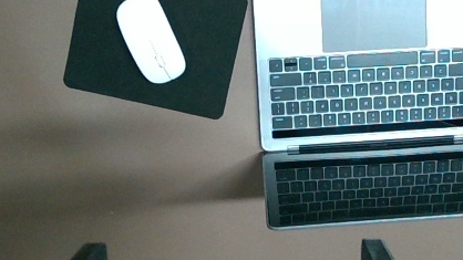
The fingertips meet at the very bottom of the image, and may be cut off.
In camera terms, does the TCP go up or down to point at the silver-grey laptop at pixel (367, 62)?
up
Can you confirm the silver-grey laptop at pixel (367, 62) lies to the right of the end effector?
yes
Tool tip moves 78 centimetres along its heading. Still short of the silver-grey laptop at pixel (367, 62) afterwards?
no
